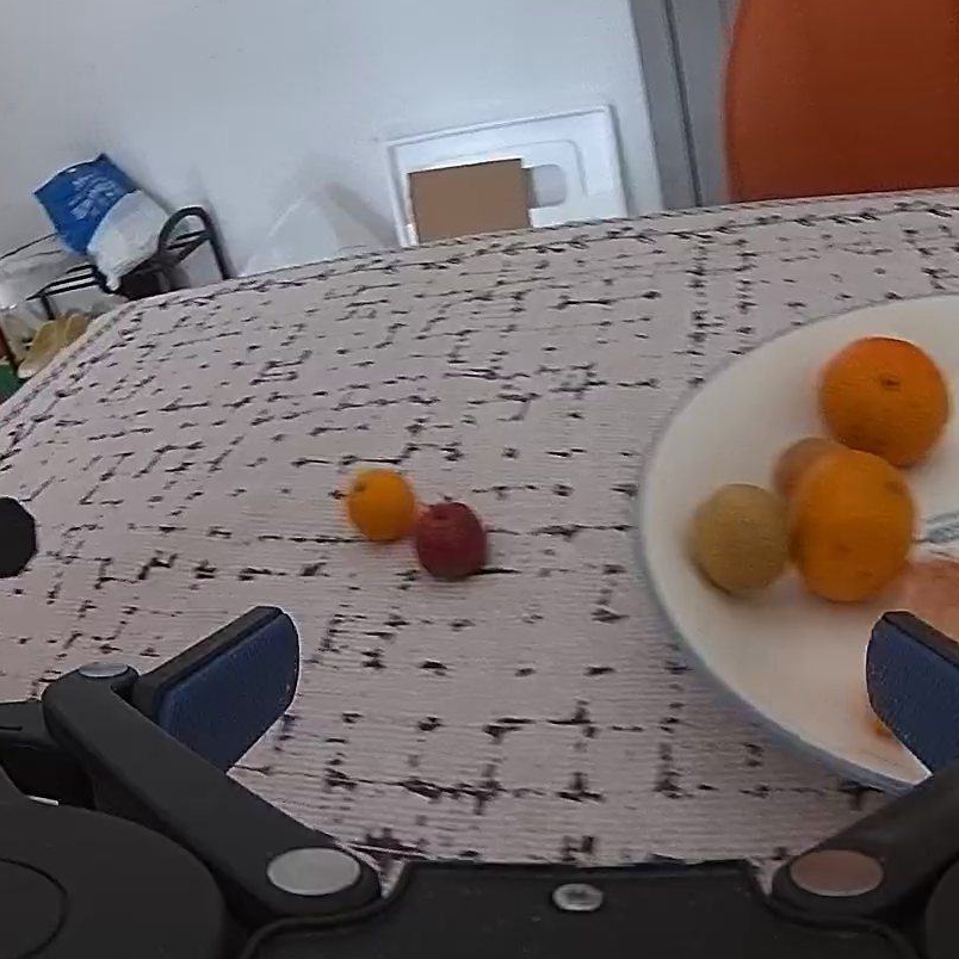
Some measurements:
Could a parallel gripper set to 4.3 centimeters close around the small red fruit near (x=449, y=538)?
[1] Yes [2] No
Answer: 1
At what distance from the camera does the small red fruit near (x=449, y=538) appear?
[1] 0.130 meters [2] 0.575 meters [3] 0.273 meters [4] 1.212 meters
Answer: 3
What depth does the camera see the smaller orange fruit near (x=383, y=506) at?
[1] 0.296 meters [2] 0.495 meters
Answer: 1
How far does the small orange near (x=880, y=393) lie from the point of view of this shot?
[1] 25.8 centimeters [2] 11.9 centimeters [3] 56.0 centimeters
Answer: 1
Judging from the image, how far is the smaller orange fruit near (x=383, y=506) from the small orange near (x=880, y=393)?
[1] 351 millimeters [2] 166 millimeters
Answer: 2
